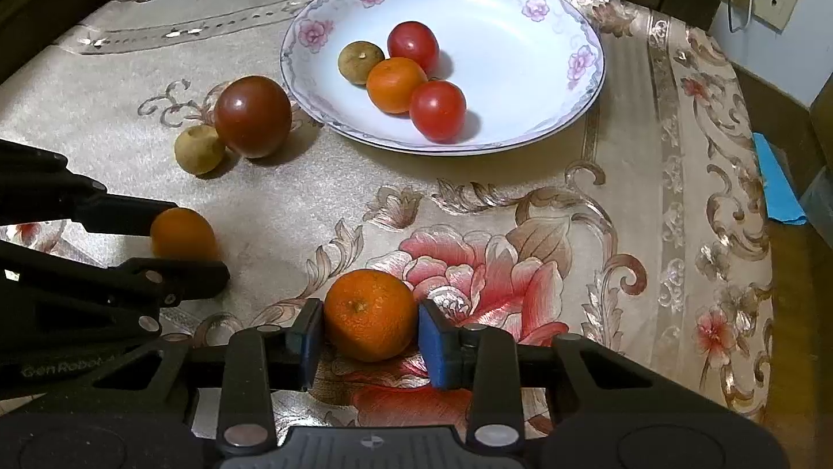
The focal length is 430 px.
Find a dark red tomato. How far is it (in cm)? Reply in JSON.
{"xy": [412, 40], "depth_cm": 21.8}
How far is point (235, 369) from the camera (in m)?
0.075
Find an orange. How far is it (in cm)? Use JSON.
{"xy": [371, 308], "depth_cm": 12.8}
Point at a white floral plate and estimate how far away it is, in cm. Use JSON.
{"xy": [524, 59], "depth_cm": 23.4}
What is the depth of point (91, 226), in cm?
15.4
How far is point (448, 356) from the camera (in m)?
0.094
